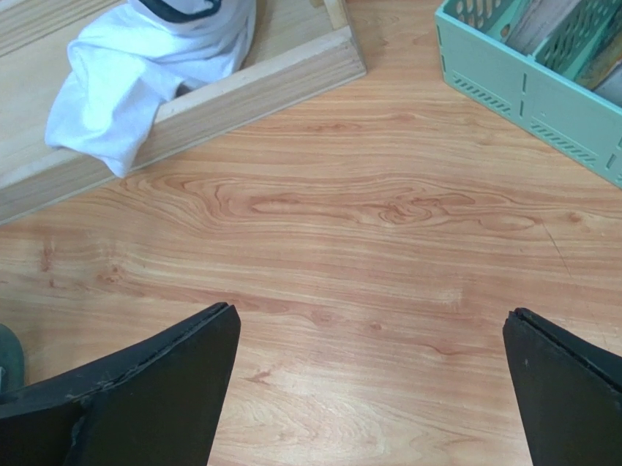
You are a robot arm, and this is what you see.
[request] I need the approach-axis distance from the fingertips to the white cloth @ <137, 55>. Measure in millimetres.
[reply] 334
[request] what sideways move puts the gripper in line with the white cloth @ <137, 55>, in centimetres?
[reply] left 21.3
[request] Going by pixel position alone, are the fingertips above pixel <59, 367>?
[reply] yes
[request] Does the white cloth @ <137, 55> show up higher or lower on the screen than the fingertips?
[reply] higher
